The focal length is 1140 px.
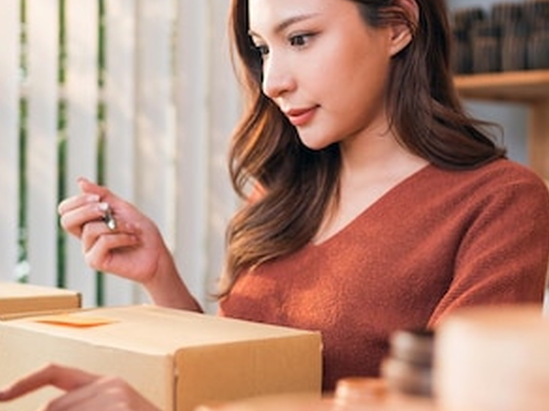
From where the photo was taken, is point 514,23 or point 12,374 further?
point 514,23

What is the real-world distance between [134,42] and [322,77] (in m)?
1.29

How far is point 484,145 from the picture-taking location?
58.3 inches

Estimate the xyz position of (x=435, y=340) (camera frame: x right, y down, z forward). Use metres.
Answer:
(0.08, 0.06, 0.54)

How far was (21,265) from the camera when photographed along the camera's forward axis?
8.43ft

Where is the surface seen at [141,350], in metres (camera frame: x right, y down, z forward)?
(-0.12, 0.13, 1.00)

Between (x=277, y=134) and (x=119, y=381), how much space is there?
88 centimetres

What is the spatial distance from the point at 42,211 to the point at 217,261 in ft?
1.82

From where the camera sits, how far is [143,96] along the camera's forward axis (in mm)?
2749

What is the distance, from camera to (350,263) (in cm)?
145

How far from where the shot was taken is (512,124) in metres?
3.11

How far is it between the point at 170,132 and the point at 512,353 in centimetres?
245

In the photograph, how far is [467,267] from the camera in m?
1.32

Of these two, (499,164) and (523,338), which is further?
(499,164)

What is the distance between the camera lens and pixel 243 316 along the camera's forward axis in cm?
153

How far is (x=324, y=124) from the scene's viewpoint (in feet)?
4.93

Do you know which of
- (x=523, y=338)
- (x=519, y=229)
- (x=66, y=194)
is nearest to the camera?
(x=523, y=338)

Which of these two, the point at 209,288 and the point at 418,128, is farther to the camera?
the point at 209,288

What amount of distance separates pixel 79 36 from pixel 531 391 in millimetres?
2283

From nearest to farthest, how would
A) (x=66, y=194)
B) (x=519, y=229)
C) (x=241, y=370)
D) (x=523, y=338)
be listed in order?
(x=523, y=338), (x=241, y=370), (x=519, y=229), (x=66, y=194)

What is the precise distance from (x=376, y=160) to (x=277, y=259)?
0.64 feet

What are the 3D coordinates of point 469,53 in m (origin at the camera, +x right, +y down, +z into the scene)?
(0.47, -0.37, 2.79)

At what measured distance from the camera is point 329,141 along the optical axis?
4.99ft
